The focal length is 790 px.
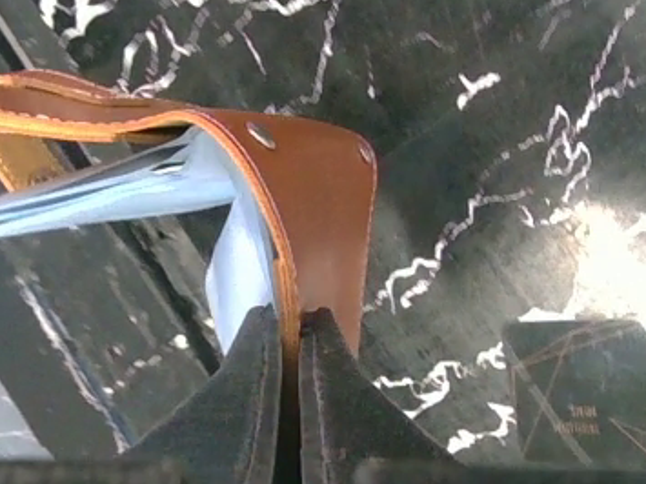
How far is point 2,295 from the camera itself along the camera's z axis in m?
0.383

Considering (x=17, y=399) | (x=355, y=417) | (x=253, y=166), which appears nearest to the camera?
(x=355, y=417)

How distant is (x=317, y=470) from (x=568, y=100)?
0.195 meters

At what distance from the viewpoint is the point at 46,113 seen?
14.6 cm

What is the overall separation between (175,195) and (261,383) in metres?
0.058

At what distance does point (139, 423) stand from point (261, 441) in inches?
11.80

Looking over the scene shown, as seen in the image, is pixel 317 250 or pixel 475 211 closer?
pixel 317 250

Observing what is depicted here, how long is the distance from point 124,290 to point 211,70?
0.372 feet

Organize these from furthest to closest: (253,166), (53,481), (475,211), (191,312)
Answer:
(191,312) > (475,211) > (253,166) > (53,481)

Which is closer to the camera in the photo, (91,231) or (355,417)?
(355,417)

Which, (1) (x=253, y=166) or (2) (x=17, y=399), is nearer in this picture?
(1) (x=253, y=166)

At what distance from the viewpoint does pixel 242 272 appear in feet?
0.477

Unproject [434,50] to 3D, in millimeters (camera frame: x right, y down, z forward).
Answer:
(36, -63, 258)

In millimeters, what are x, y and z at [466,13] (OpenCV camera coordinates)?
(45, -73, 250)

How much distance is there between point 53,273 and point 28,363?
5.3 cm

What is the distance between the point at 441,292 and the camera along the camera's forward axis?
0.916ft

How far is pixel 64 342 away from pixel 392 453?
0.319m

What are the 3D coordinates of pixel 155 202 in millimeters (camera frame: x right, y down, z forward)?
(-33, -8, 153)

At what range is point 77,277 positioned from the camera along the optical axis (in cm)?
36.1

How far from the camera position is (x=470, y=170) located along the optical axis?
0.863 ft

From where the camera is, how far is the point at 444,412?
11.47 inches

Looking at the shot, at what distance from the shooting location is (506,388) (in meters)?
0.278

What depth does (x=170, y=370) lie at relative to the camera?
351 millimetres
